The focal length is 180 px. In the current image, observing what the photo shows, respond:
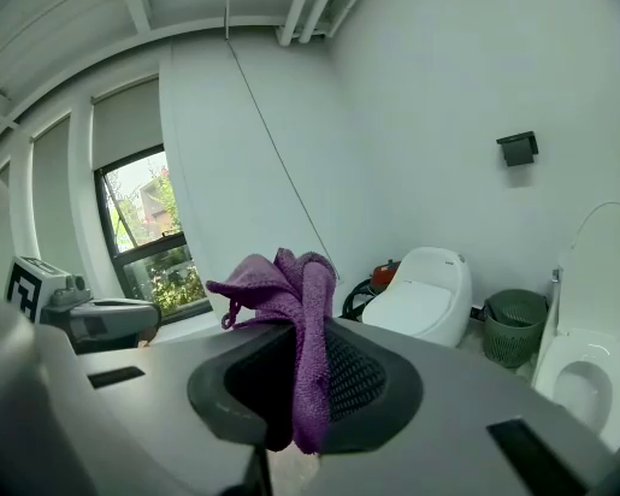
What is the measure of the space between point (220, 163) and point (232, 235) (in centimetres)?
50.1

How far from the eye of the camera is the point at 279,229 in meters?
1.254

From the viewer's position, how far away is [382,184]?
1426 millimetres

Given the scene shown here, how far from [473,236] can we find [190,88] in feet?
7.152

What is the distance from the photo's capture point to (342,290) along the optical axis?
1478 mm

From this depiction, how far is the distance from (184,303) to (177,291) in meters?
0.123

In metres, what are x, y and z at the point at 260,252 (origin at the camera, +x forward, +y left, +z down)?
(1.229, 0.340, 0.032)

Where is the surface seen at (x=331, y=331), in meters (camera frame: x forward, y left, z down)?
(0.094, -0.012, 0.045)

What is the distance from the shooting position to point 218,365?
0.060 metres

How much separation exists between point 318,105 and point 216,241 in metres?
1.333

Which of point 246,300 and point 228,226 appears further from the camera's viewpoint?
point 228,226

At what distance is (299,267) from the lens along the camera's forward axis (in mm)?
118

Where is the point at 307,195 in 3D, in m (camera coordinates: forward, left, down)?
(1.289, 0.017, -0.383)

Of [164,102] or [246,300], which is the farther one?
[164,102]

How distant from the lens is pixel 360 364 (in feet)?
0.243

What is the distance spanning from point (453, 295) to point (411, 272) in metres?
0.284

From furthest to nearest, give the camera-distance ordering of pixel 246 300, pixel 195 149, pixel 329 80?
pixel 329 80 > pixel 195 149 > pixel 246 300

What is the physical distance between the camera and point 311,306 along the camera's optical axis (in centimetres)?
10.2

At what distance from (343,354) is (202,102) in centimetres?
159.5

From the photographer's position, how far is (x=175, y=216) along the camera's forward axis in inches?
50.61

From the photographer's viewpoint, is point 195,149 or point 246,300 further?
point 195,149

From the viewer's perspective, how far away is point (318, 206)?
4.351 ft

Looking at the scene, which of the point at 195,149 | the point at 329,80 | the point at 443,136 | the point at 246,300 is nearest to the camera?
the point at 246,300
